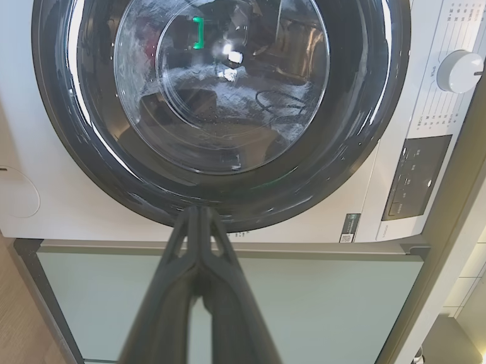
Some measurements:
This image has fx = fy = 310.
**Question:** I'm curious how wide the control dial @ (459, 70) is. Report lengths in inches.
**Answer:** My estimate is 2.3 in.

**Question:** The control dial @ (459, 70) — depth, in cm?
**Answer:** 40.6 cm.

